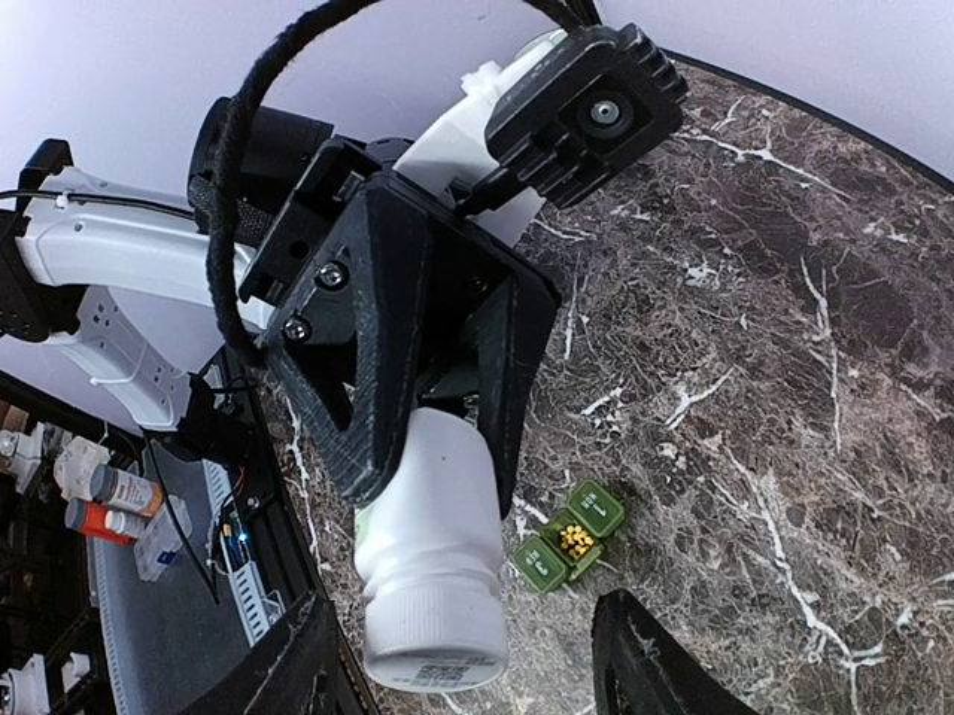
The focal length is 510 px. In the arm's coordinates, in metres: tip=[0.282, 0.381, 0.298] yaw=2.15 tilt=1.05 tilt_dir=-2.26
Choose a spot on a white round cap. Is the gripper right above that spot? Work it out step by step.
White round cap: at (436, 639)
Going straight down, the gripper lands at: (464, 617)
Offset right in the image: about 0.006 m, ignoring height (the point only appears left of the landing spot because of the viewpoint)
Offset up in the image: about -0.004 m
Image right, in the arm's axes = (cos(yaw), sin(yaw)) = (cos(2.15), sin(2.15)) = (-0.547, 0.837)
Image up, in the arm's axes = (-sin(yaw), cos(yaw)) = (-0.837, -0.547)
Move = offset right * image right + offset up * image up = 0.006 * (-0.547, 0.837) + (-0.004) * (-0.837, -0.547) = (0.000, 0.007) m
Target = tip + move = (0.282, 0.381) + (0.000, 0.007) = (0.282, 0.388) m
Length of the move = sqrt(0.000^2 + 0.007^2) = 0.007 m
Lined up (within 0.02 m)? 0.007 < 0.02, so yes
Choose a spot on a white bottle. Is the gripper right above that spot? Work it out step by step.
White bottle: at (428, 542)
Going straight down, the gripper lands at: (464, 617)
Offset right in the image: about 0.002 m
Offset up in the image: about 0.013 m
Image right, in the arm's axes = (cos(yaw), sin(yaw)) = (cos(2.15), sin(2.15)) = (-0.547, 0.837)
Image up, in the arm's axes = (-sin(yaw), cos(yaw)) = (-0.837, -0.547)
Move = offset right * image right + offset up * image up = 0.002 * (-0.547, 0.837) + 0.013 * (-0.837, -0.547) = (-0.012, -0.005) m
Target = tip + move = (0.282, 0.381) + (-0.012, -0.005) = (0.270, 0.376) m
Length of the move = sqrt((-0.012)^2 + (-0.005)^2) = 0.013 m
Lined up (within 0.02 m)? 0.013 < 0.02, so yes
